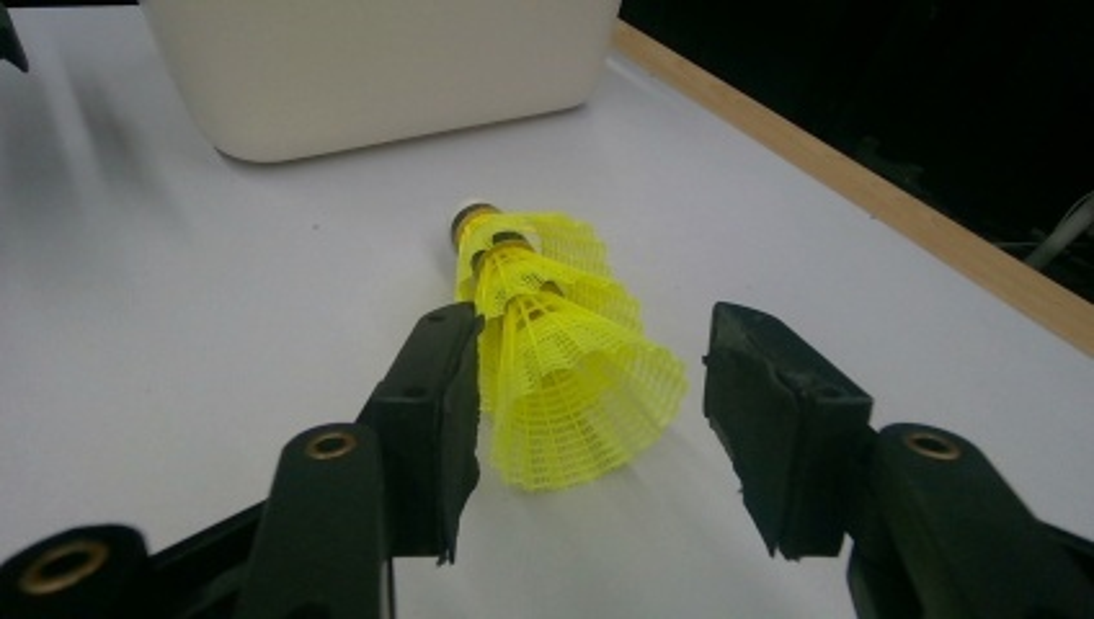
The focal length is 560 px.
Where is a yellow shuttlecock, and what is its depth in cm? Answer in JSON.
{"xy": [581, 385], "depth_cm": 20.2}
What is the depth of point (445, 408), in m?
0.074
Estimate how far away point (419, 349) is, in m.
0.086
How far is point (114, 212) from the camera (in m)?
0.247
